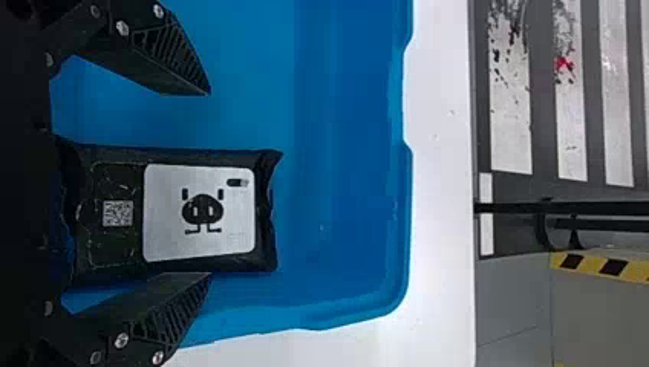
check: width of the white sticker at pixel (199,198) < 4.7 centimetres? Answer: No.
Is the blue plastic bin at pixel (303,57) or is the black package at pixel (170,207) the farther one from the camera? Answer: The blue plastic bin.
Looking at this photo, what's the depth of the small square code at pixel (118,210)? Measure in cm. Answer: 18.4 centimetres.
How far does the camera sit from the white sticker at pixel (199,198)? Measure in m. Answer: 0.208 metres.
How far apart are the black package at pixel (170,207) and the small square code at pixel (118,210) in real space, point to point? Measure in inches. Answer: 1.1 inches.
